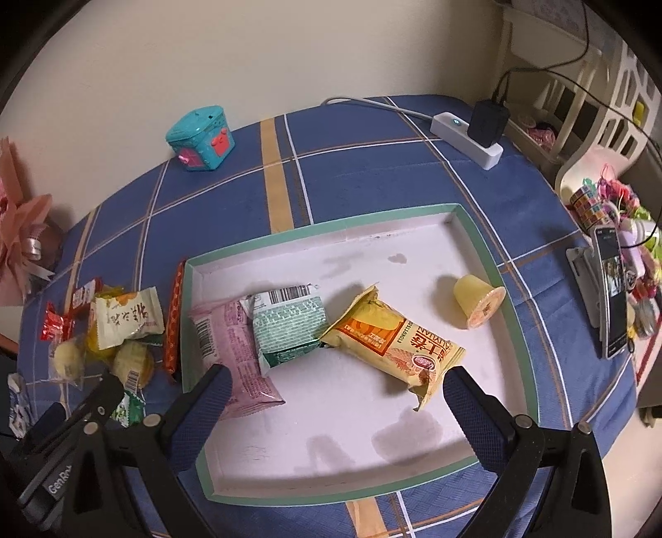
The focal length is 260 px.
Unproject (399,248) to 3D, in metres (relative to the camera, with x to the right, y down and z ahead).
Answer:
(0.065, -0.043, 0.250)

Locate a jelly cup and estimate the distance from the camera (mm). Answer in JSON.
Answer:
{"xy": [476, 304], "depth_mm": 186}

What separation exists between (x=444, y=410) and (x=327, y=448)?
104mm

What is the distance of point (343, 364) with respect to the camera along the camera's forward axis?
8.29 inches

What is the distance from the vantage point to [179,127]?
0.265 m

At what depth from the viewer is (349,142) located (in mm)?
325

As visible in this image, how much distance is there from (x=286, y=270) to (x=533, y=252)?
0.293 metres

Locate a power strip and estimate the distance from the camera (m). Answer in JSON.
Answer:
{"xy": [464, 139], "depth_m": 0.292}

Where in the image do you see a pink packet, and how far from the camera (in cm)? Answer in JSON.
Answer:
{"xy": [232, 348], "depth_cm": 18.7}

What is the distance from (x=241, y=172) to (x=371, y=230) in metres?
0.213

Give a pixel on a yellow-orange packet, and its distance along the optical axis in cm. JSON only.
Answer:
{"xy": [393, 339], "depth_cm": 17.9}

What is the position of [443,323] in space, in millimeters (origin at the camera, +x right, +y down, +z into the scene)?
(100, 29, 217)

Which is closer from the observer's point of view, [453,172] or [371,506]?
[371,506]

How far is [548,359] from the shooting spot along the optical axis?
0.190 metres

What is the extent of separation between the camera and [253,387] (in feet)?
0.598

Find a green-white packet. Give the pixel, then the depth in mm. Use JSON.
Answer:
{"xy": [290, 327], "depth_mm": 195}

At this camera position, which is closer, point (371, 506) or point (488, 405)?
point (488, 405)

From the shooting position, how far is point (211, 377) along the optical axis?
0.289 ft

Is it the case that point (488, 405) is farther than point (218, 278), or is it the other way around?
point (218, 278)

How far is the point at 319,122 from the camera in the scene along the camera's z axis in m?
0.356

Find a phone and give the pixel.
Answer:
(612,290)

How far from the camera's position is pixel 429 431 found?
0.182m

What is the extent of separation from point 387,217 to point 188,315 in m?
0.215
